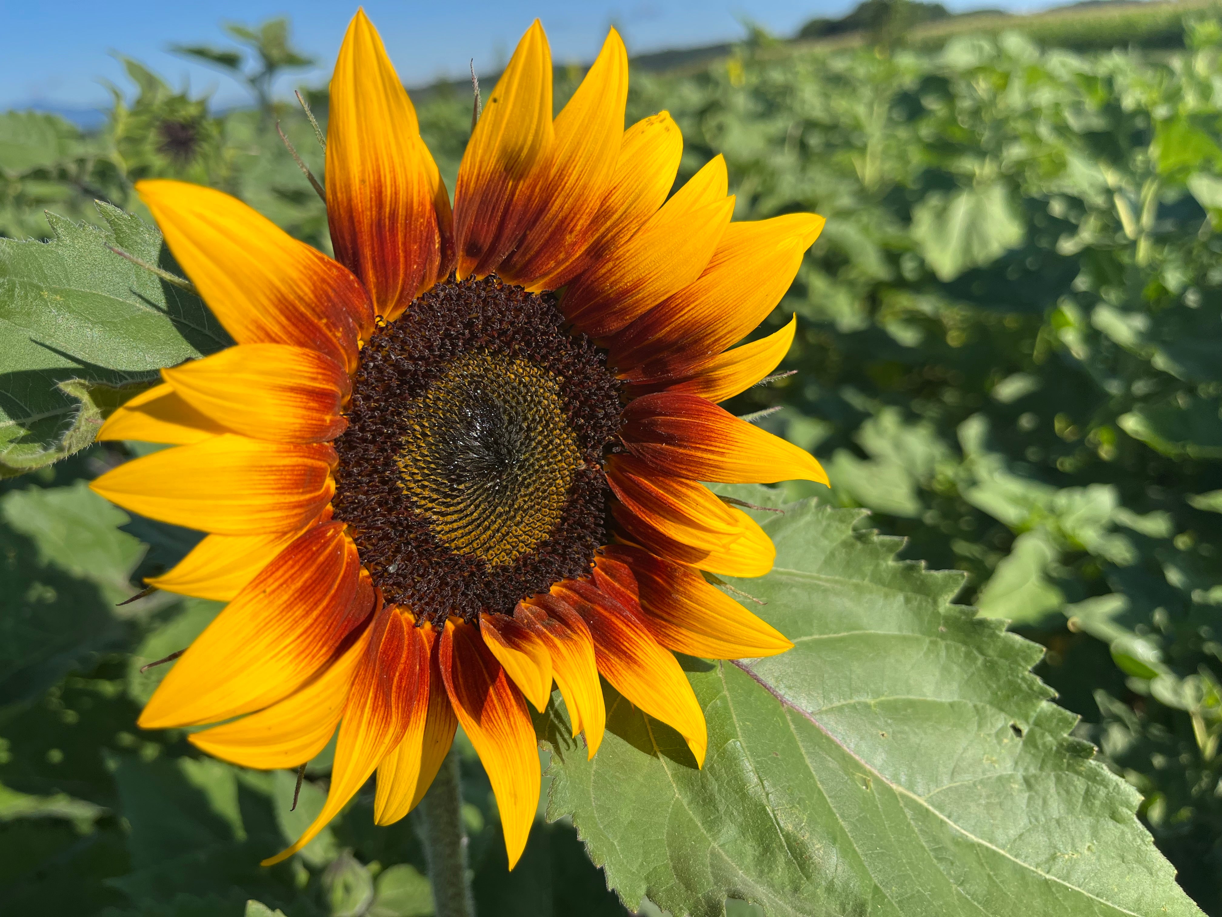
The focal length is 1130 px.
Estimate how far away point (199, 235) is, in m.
0.172
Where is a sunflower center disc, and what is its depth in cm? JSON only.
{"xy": [475, 451], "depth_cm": 22.8}
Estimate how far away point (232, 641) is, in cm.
18.2
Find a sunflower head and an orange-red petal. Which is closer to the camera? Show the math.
Sunflower head: at (467, 440), depth ≈ 22.8 cm
Orange-red petal: at (380, 176), depth ≈ 19.3 cm
Compare the depths: 19.3 < 22.8
Closer to the camera: orange-red petal
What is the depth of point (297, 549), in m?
0.197
